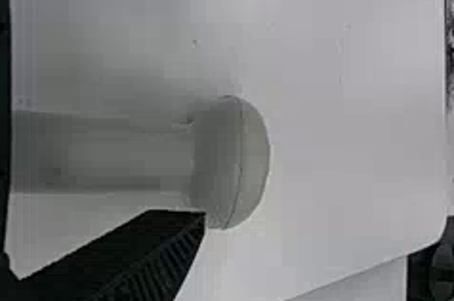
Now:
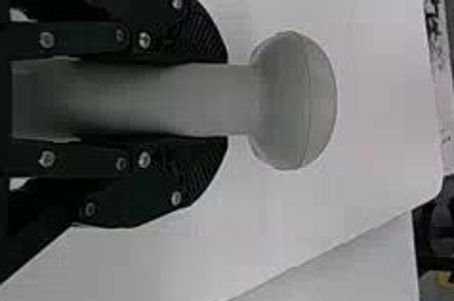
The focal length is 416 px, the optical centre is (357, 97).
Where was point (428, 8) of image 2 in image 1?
[452, 43]
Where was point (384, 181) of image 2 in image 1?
[378, 221]
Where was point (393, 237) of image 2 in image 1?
[384, 282]
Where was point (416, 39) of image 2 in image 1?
[433, 70]
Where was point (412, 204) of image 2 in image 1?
[408, 249]
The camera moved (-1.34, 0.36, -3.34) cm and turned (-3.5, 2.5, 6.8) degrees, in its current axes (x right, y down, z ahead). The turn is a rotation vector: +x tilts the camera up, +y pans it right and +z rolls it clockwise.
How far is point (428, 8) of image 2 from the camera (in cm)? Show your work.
Match in image 1: (452, 43)
Lens distortion: small
With the camera's turn undone = (452, 43) rotated by (3.5, -2.5, -6.8) degrees = (425, 8)
Disparity in x = 425 - 428 = -3 px, too small to triangulate
Depth ≈ 262.7 cm
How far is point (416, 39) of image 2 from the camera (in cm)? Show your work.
Match in image 1: (433, 70)
Lens distortion: small
With the camera's turn undone = (433, 70) rotated by (3.5, -2.5, -6.8) degrees = (410, 37)
Disparity in x = 410 - 416 = -6 px, too small to triangulate
Depth ≈ 57.0 cm
